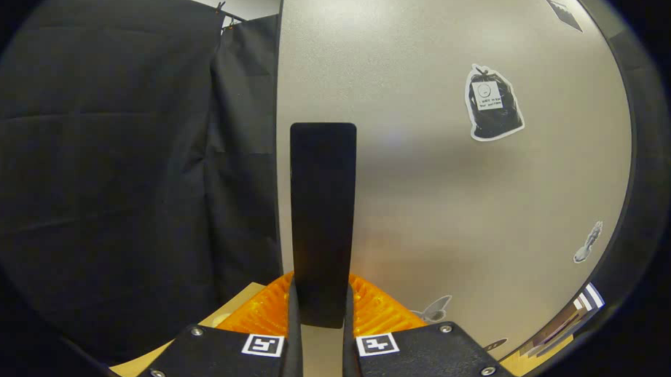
Please tell me whether the spot at pixel x=297, y=15 or the spot at pixel x=489, y=324 is farther from the camera. Return JSON. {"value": "spot at pixel x=489, y=324"}
quick q: the spot at pixel x=173, y=30 under 20 inches from the cam? Return JSON. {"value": false}
Depth estimate for the spot at pixel x=405, y=163, please. Answer in inches. Return JSON. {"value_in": 5}
What is the true 3D distance from the spot at pixel x=480, y=109 to the spot at pixel x=489, y=324? Answer in inches. Return JSON. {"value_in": 8}
Is the spot at pixel x=480, y=109 more than 10 inches from where the picture was taken? Return JSON. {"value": false}
I'd like the distance from the camera to the spot at pixel x=456, y=12. Answer in inches. Return JSON. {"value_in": 4}
